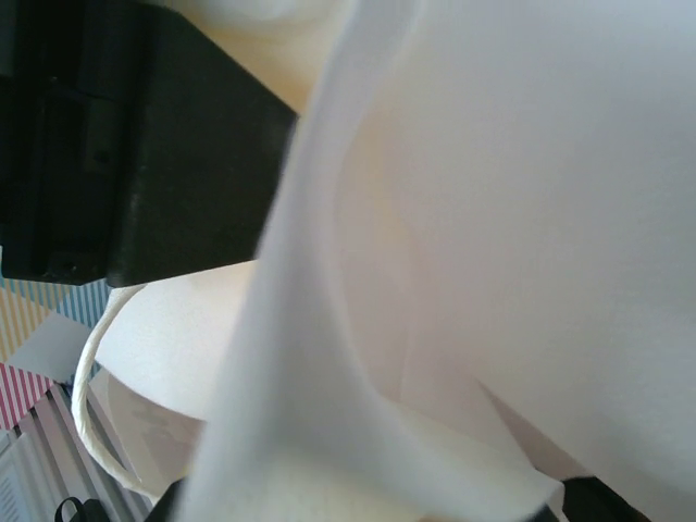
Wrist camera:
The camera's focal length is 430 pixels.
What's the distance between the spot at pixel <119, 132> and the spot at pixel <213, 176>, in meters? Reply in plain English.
In the real scene, the spot at pixel <119, 132> and the spot at pixel <213, 176> are separated by 0.020 meters, point to point.
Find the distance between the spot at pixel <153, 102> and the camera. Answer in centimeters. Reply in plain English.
The z-distance from the camera to the spot at pixel <153, 102> is 8.0 centimeters.
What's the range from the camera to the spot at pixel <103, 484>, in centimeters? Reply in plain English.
In camera coordinates, the spot at pixel <103, 484> has a depth of 47.4 centimeters.
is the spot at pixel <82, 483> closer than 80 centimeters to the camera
yep
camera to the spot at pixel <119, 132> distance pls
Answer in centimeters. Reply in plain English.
The range from the camera to the spot at pixel <119, 132> is 8.1 centimeters.
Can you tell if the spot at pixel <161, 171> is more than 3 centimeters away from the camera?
yep
